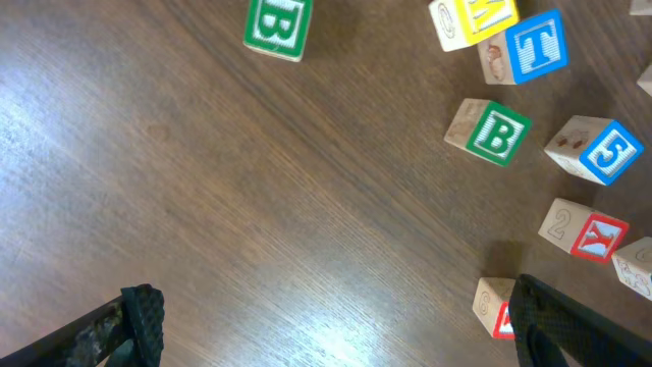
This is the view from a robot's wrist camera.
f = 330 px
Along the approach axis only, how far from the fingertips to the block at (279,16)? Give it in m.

About 0.115 m, forward only.

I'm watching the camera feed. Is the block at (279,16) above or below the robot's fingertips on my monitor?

The block at (279,16) appears above the robot's fingertips in the image.

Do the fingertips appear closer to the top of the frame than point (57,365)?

Yes.

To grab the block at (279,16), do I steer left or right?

Going by the photo, left.

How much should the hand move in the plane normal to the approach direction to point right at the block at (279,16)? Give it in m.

You'd move 0.023 m to the left and 0.075 m up.

